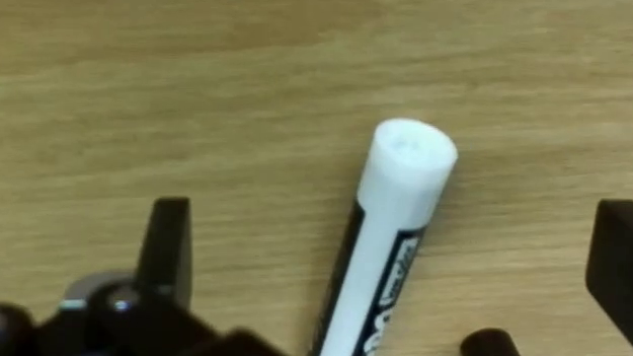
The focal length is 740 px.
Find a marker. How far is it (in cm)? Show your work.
Location: (411, 152)
Edges: (342, 241), (409, 269)
Size in pixels = √((409 − 342)² + (269 − 241)²) = 73 px
Physical size ≈ 1.7 cm
Distance = focal length × physical size / size in pixels = 740 × 1.7 / 73 = 17.2 cm
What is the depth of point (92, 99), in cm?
16.3
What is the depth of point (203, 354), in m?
0.094
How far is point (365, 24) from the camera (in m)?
0.157
